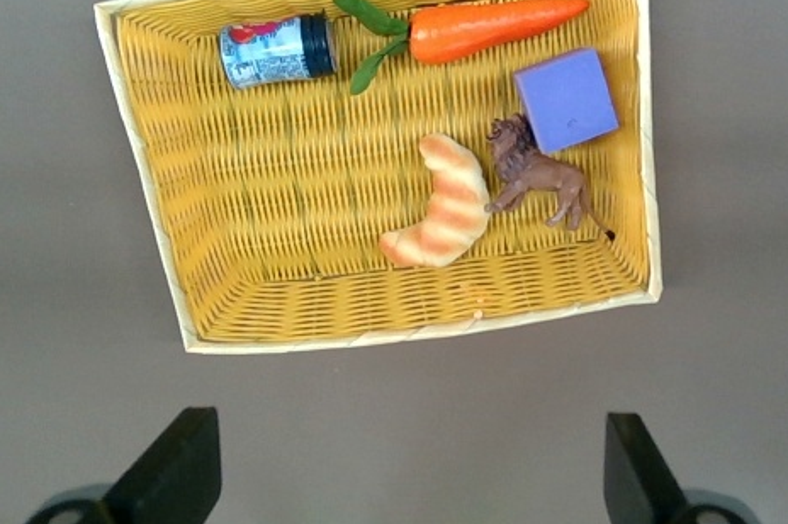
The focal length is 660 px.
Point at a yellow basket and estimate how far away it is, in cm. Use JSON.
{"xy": [275, 183], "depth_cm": 55.2}
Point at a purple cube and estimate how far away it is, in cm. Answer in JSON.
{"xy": [562, 90], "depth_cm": 48.1}
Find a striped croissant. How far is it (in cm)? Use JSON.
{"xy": [455, 219], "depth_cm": 52.7}
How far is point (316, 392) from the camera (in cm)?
60.7
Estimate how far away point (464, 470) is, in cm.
63.4
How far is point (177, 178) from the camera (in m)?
0.519
